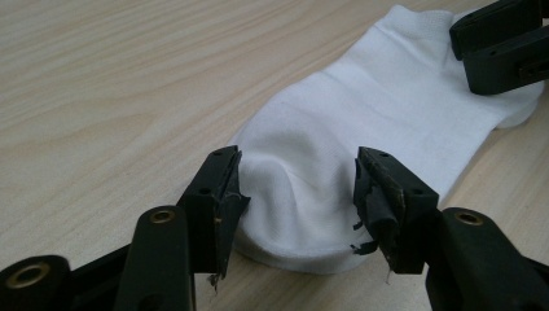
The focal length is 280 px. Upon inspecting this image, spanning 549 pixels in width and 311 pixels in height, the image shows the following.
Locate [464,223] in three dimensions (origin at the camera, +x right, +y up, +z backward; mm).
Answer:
(42, -15, -62)

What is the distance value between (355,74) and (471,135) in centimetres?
6.1

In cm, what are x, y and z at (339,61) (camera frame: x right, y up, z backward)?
(3.5, 5.1, -15.1)

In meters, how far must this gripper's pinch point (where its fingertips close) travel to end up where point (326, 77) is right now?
0.052

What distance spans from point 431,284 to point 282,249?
0.039 meters

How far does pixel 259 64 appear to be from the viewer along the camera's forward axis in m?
0.155

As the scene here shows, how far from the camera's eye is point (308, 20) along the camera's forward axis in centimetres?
18.3

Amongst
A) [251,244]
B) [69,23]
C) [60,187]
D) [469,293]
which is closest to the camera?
[469,293]

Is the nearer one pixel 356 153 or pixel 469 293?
pixel 469 293

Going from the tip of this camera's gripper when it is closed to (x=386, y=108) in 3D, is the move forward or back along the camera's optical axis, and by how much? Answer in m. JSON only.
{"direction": "forward", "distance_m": 0.018}

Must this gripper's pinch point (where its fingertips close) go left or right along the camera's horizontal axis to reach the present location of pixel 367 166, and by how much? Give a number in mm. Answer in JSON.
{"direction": "right", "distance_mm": 20}

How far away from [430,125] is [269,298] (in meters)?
0.102

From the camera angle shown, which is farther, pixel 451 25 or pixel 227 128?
pixel 451 25

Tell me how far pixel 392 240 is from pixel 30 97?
0.524ft

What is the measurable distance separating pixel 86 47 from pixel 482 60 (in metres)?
0.203

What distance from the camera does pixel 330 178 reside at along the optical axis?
0.097m

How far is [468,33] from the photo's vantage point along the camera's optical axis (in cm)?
15.4

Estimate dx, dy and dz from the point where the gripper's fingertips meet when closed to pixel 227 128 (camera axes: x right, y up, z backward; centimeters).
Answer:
(-3.1, 2.0, -1.6)

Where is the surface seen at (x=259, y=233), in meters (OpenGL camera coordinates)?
(-0.005, -0.024, -0.086)

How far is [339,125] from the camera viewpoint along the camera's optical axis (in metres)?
0.117

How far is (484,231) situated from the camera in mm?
59

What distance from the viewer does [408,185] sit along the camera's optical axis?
0.071 m

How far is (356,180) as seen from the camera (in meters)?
0.094

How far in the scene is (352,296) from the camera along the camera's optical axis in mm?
98

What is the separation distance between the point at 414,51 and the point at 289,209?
12.9cm

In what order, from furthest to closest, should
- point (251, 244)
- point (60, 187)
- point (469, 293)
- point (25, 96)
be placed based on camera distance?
1. point (25, 96)
2. point (60, 187)
3. point (251, 244)
4. point (469, 293)
